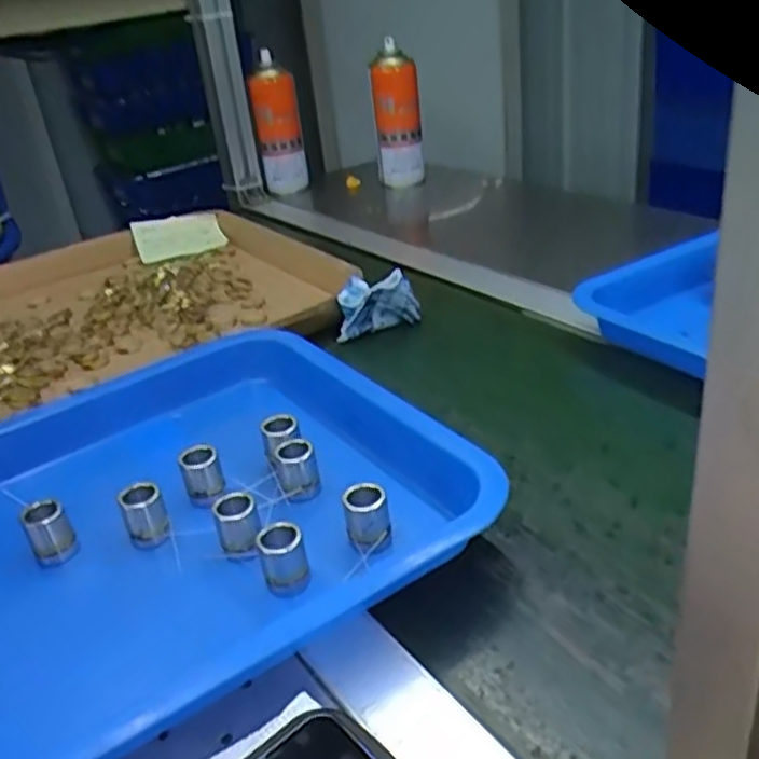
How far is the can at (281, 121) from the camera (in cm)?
104.7
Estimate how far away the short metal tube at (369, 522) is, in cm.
40.5
